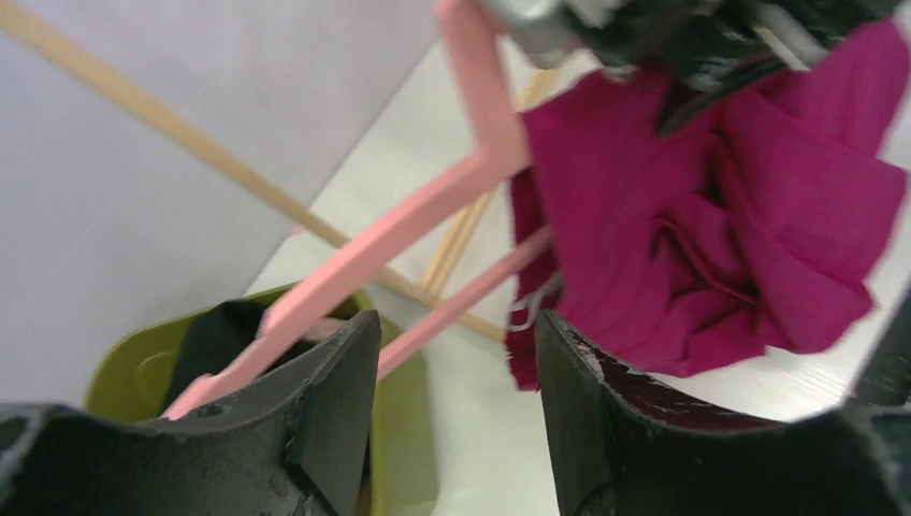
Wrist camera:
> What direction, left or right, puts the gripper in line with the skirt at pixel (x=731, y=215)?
right
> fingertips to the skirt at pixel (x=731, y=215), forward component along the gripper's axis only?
0.138 m
